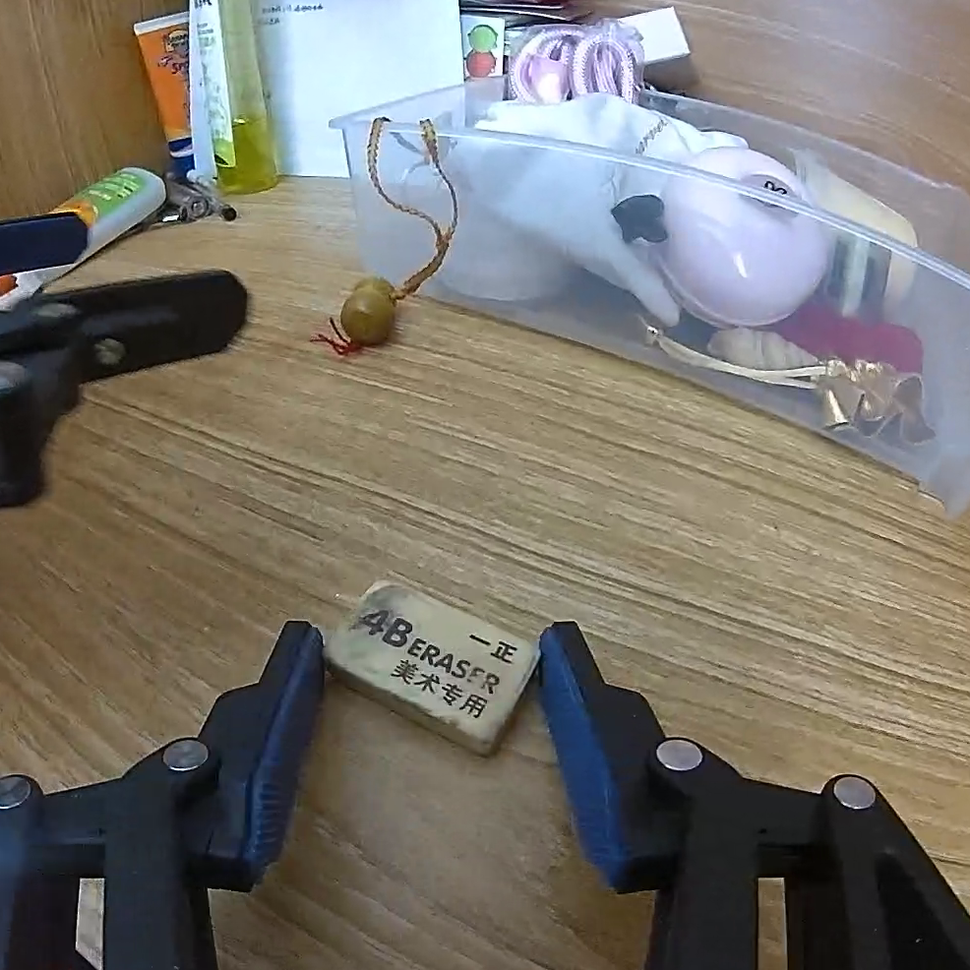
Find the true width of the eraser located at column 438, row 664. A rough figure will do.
1in
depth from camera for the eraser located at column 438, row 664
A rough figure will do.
5in
